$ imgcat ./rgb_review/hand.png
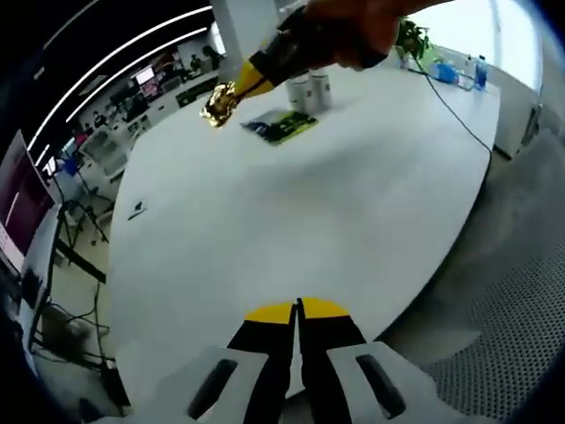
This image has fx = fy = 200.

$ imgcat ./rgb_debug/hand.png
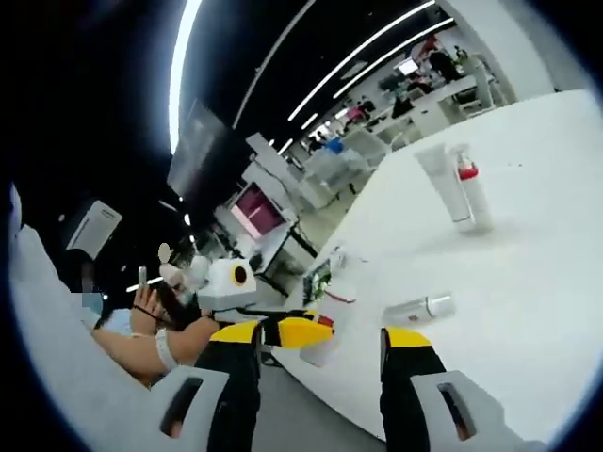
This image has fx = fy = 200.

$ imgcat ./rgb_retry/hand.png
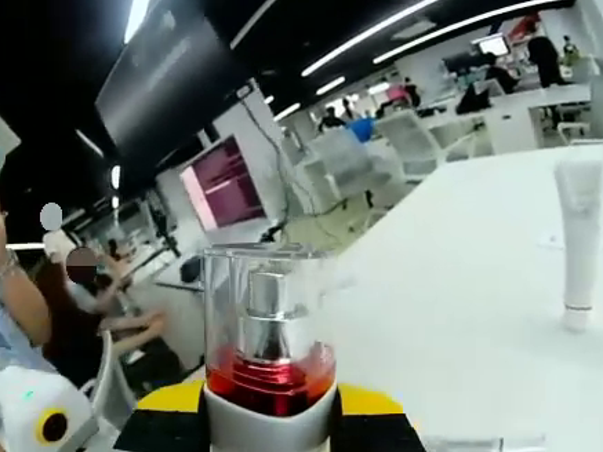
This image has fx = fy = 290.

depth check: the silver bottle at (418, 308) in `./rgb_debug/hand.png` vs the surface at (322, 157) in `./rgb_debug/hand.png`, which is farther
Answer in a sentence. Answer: It's the surface at (322, 157) in `./rgb_debug/hand.png`.
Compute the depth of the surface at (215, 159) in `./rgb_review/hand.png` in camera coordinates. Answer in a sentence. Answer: I'd say 36.2 centimeters.
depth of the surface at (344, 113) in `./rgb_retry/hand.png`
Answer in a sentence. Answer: The surface at (344, 113) in `./rgb_retry/hand.png` sits about 499.0 centimeters away.
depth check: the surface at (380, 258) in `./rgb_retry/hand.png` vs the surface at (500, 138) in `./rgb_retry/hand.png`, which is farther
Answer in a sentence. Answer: The surface at (500, 138) in `./rgb_retry/hand.png`, it's more distant.
